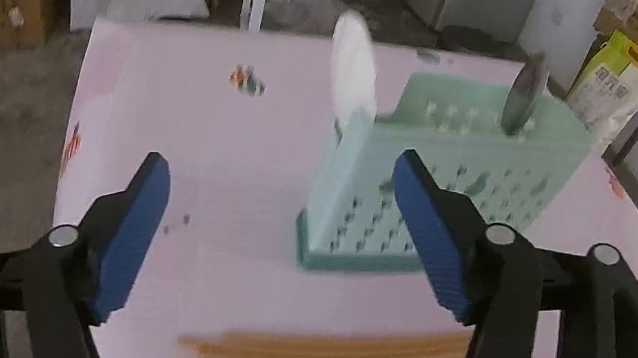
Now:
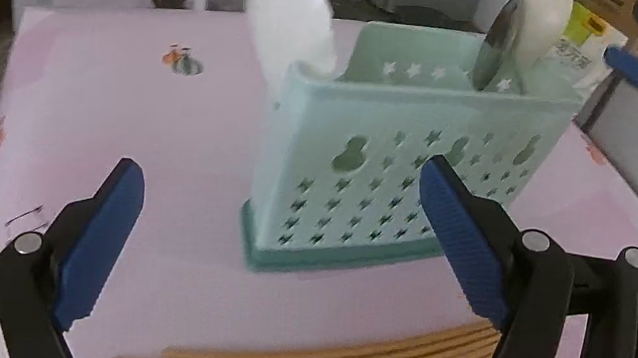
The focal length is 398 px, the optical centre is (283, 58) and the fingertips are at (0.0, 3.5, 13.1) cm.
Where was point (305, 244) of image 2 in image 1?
[351, 251]
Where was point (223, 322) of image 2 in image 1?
[276, 311]
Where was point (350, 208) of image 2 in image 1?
[391, 223]
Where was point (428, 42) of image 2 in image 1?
[465, 87]
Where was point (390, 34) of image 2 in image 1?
[434, 80]
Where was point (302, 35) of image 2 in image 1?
[362, 83]
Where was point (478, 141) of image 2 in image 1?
[499, 175]
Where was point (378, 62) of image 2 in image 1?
[423, 103]
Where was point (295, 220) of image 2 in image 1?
[344, 231]
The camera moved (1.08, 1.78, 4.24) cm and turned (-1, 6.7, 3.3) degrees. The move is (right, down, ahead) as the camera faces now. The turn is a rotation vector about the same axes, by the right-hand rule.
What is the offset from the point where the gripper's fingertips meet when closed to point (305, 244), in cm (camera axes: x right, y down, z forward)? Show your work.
Same point in image 1: (351, 251)
Lens distortion: too large to triangulate
Depth by eye ≈ 20.8 cm
Right of the camera ≈ 1.3 cm
Down from the camera ≈ 10.6 cm
From the fingertips = (right, down, depth) - fingertips = (1.3, 10.6, 20.8) - (0.0, 3.5, 13.1) = (1.3, 7.1, 7.7) cm
Between the fingers? no
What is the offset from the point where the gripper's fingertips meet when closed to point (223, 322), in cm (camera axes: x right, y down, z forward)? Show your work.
Same point in image 1: (276, 311)
Lens distortion: too large to triangulate
Depth by eye ≈ 17.9 cm
Right of the camera ≈ -3.3 cm
Down from the camera ≈ 14.3 cm
From the fingertips = (right, down, depth) - fingertips = (-3.3, 14.3, 17.9) - (0.0, 3.5, 13.1) = (-3.3, 10.8, 4.8) cm
Between the fingers? no
